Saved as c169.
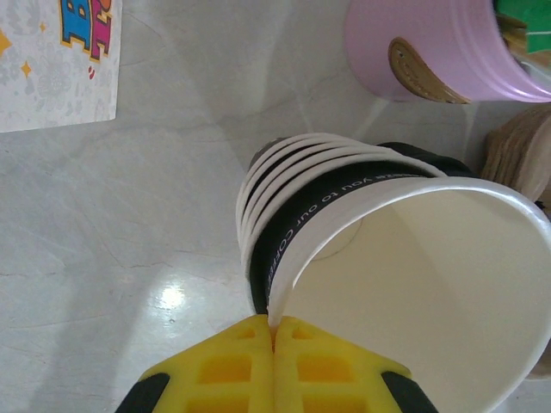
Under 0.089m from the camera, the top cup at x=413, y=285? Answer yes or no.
no

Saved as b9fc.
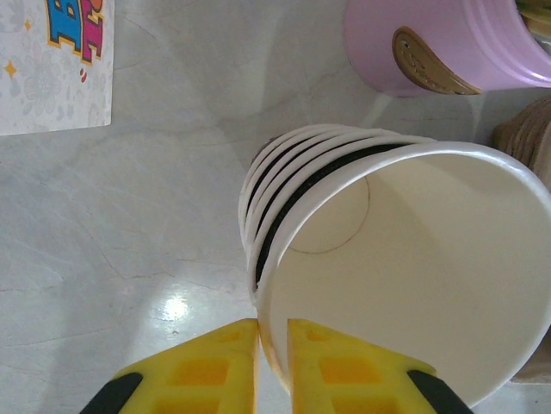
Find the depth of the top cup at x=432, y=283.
around 0.137m

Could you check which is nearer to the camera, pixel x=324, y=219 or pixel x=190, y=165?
pixel x=324, y=219

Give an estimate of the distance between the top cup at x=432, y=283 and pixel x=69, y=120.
around 0.201m

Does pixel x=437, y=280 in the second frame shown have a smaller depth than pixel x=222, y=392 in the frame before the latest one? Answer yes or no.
no

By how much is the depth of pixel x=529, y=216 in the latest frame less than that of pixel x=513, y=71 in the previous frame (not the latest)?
0.038m

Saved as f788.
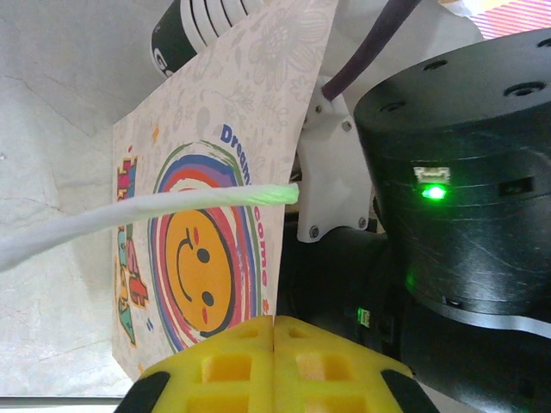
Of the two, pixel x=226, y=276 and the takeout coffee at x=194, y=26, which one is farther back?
the takeout coffee at x=194, y=26

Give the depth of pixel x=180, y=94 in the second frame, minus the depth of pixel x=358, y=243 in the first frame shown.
0.078m

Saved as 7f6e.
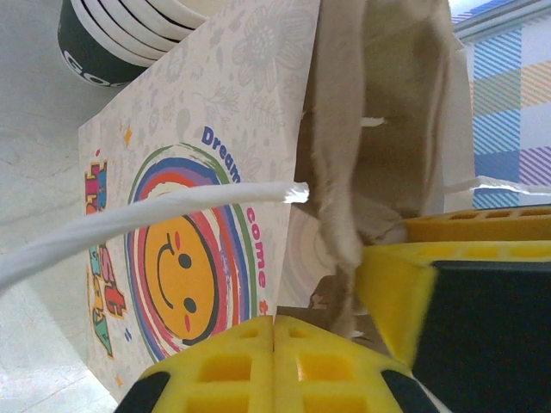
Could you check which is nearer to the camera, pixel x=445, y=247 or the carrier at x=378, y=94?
pixel x=445, y=247

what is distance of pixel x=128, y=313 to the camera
around 0.192m

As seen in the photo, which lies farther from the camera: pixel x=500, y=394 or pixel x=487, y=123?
pixel x=487, y=123

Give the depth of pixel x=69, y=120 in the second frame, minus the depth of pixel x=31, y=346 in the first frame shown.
-0.122m

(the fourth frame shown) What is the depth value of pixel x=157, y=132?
around 0.154m

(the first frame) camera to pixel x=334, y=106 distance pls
around 0.277m

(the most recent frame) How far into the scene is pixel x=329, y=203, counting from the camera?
around 0.093m

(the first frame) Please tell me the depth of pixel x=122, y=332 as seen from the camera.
around 0.315m

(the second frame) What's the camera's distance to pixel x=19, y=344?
around 0.291m

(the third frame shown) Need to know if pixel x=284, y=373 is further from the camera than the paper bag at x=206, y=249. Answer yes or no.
no

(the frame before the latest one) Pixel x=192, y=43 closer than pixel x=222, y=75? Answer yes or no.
no

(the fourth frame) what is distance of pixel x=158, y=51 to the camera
around 0.208m

